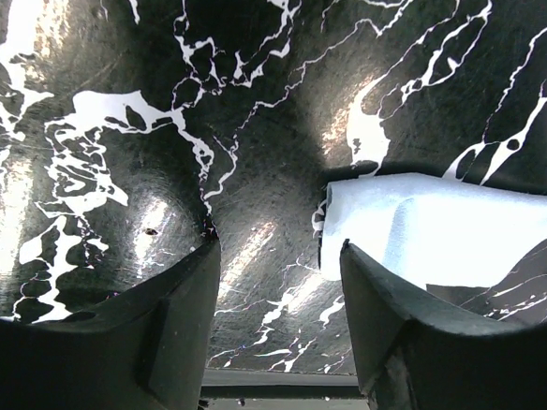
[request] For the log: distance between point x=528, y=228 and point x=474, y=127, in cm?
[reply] approx 7.7 cm
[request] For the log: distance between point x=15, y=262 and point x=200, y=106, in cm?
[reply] approx 9.4 cm
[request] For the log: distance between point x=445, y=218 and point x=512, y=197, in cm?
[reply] approx 3.2 cm
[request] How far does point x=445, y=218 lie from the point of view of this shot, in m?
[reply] Close to 0.157 m.
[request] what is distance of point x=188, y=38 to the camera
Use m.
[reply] The depth is 0.093 m.
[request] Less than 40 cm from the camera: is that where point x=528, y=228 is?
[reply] yes
